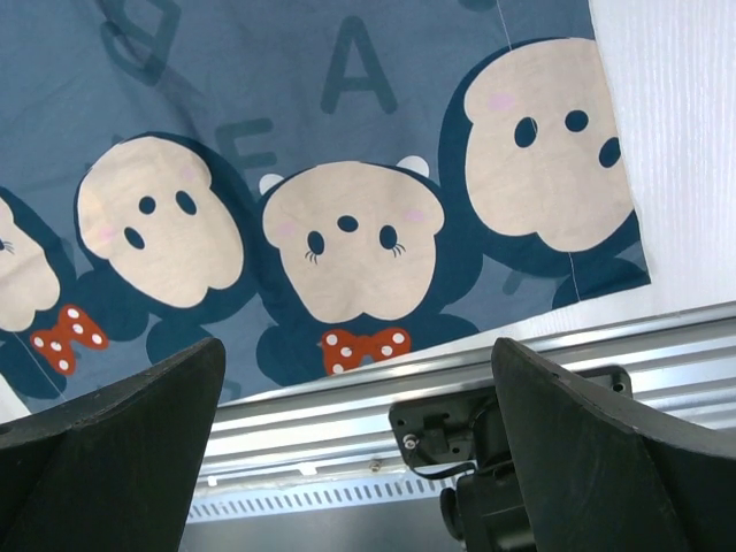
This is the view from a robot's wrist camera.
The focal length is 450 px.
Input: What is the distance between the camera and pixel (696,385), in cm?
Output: ~35.8 cm
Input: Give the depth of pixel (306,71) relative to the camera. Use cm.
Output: ~29.2 cm
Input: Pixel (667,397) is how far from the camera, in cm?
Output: ~36.6 cm
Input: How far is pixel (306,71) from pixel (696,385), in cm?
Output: ~38.2 cm
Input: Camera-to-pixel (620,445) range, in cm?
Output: ~7.5 cm
